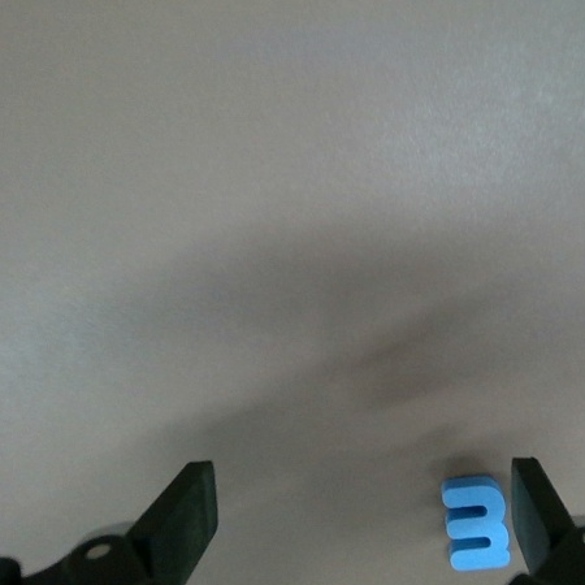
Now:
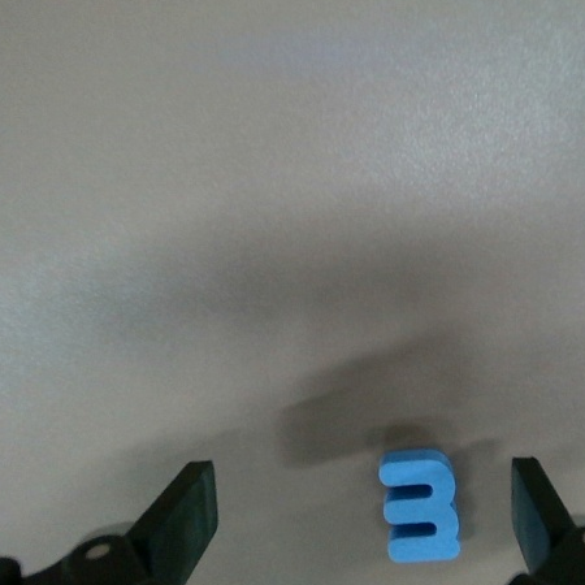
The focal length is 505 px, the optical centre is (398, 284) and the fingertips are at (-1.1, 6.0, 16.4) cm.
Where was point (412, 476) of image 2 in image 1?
[470, 499]
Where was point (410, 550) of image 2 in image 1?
[469, 560]
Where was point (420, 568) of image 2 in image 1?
[478, 575]
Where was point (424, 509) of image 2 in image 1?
[480, 525]
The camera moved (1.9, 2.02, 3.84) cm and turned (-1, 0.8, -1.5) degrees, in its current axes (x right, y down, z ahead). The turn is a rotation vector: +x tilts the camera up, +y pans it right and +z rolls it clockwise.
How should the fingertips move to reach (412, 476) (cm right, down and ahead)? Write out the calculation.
Same point in image 1: (470, 499)
Lens distortion: small
With the camera's turn undone = (470, 499) rotated by (1, -0.8, 1.5) degrees = (457, 490)
Shift in x = 457 - 412 = 45 px
Pixels from centre = 457 - 398 = 59 px
Depth = (focal length * move right - pixels from centre * move ahead) / shift = (505 * 1.9 - 59 * 3.84) / 45 = (959.5 - 226.56) / 45 = 732.94 / 45 = 16.3 cm
Right of the camera = (x - centre x) * depth / focal length = (412 - 398) * 16.3 / 505 = 0.5 cm
Down from the camera = (y - centre y) * depth / focal length = (476 - 284) * 16.3 / 505 = 6.2 cm
From the fingertips = (right, down, depth) - fingertips = (0.5, 6.2, 16.3) - (-1.1, 6.0, 16.4) = (1.6, 0.2, -0.1) cm
Would closing now pinch that exact spot? yes
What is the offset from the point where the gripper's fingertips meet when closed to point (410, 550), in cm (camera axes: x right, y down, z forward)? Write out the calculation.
Same point in image 1: (469, 560)
Lens distortion: small
With the camera's turn undone = (469, 560) rotated by (1, -0.8, 1.5) degrees = (454, 550)
Shift in x = 454 - 410 = 44 px
Pixels from centre = 454 - 398 = 56 px
Depth = (focal length * move right - pixels from centre * move ahead) / shift = (505 * 1.9 - 56 * 3.84) / 44 = (959.5 - 215.04) / 44 = 744.46 / 44 = 16.9 cm
Right of the camera = (x - centre x) * depth / focal length = (410 - 398) * 16.9 / 505 = 0.4 cm
Down from the camera = (y - centre y) * depth / focal length = (550 - 284) * 16.9 / 505 = 8.9 cm
From the fingertips = (right, down, depth) - fingertips = (0.4, 8.9, 16.9) - (-1.1, 6.0, 16.4) = (1.5, 2.9, 0.5) cm
Would closing now pinch that exact spot? no
